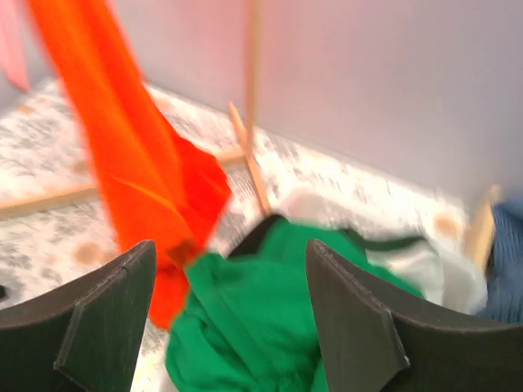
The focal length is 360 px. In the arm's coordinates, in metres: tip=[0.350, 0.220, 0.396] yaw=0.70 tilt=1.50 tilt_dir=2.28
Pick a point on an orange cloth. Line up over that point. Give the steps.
Orange cloth: pixel (164, 187)
Where the gripper would land: (237, 362)
Offset right in the picture ~ -0.049 m
Offset up in the picture ~ 0.085 m
Picture right, in the arm's axes = (cos(yaw), sin(yaw)) = (cos(0.70), sin(0.70)) = (0.765, 0.644)
Picture up, in the arm's axes = (-sin(yaw), cos(yaw)) = (-0.644, 0.765)
Move = offset right * picture right + offset up * picture up = -0.049 * (0.765, 0.644) + 0.085 * (-0.644, 0.765) = (-0.092, 0.033) m
Target = tip + move = (0.350, 0.220) + (-0.092, 0.033) = (0.258, 0.253) m
Length of the move = sqrt((-0.092)**2 + 0.033**2) = 0.098 m
Lined up before the move (within 0.02 m)? 0.098 >= 0.02, so no
